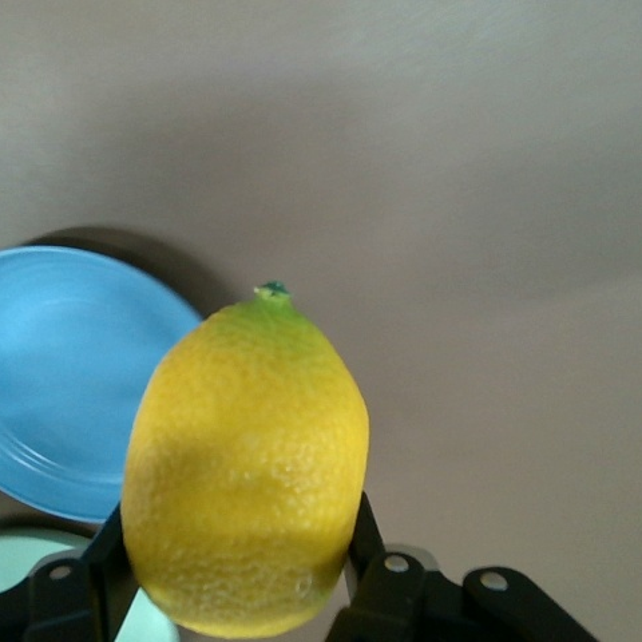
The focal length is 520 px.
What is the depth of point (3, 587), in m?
0.422
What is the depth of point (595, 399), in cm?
30.8
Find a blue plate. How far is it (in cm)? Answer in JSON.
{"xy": [42, 341], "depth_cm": 32.2}
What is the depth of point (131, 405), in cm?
33.5
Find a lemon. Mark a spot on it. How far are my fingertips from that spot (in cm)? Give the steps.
Where the fingertips would meet: pixel (244, 511), depth ~ 16.4 cm
Lemon: pixel (244, 471), depth ~ 12.2 cm
Forward = object depth - fingertip depth = 12.2 - 16.4 = -4.2 cm
Right of the fingertips ~ 0.3 cm
Down from the fingertips ~ -2.5 cm
Straight-line distance = sqrt(forward**2 + right**2 + down**2) = sqrt((-4.2)**2 + 0.3**2 + (-2.5)**2) = 4.9 cm
